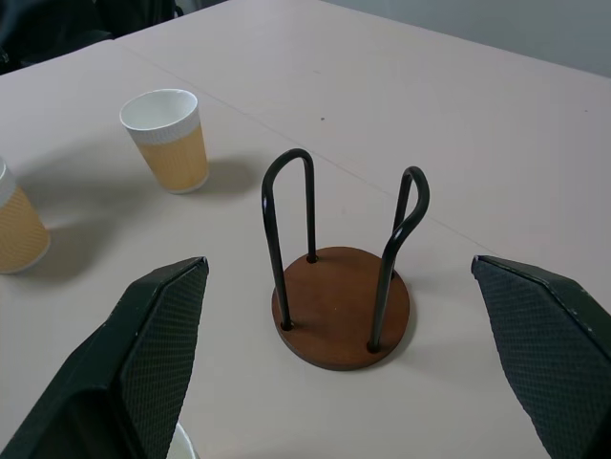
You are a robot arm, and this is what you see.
Is the camera more than 800 millimeters away from point <173, 100>?
Answer:
Nope.
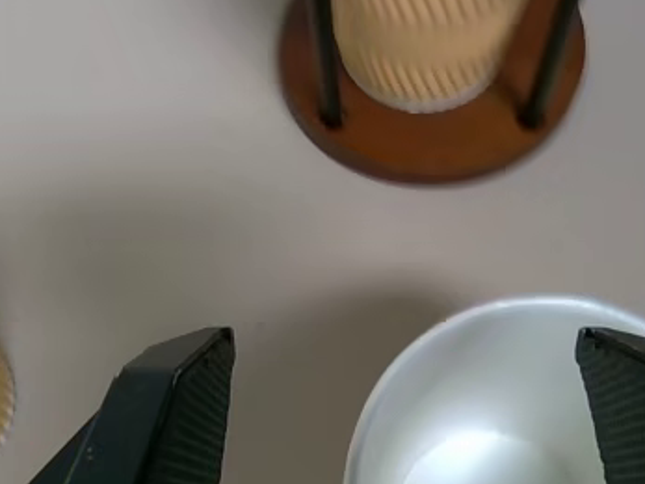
Is the camera more than 340 millimeters away from point <489, 404>?
Answer:
Nope.
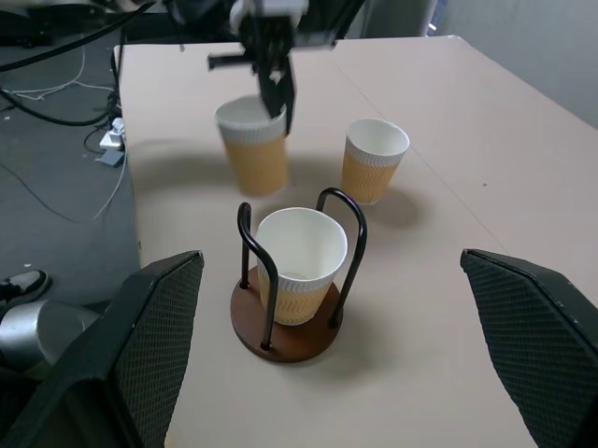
Is the camera more than 200 millimeters away from point <538, 364>?
Answer:
Nope.
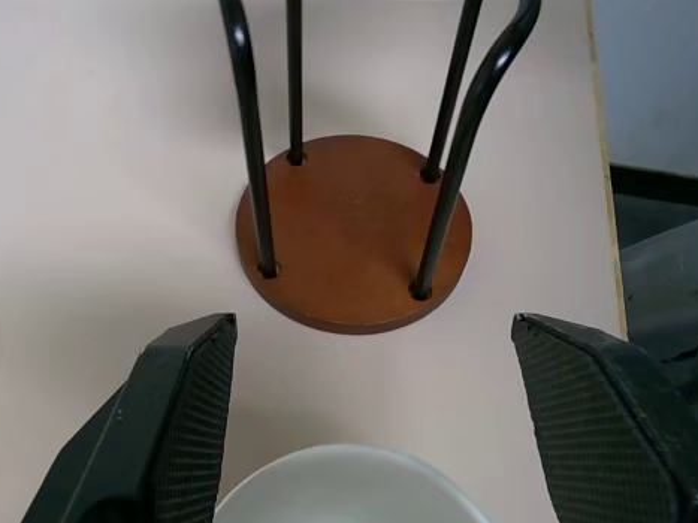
Is the camera more than 100 millimeters away from point <141, 477>?
Answer:
Nope.
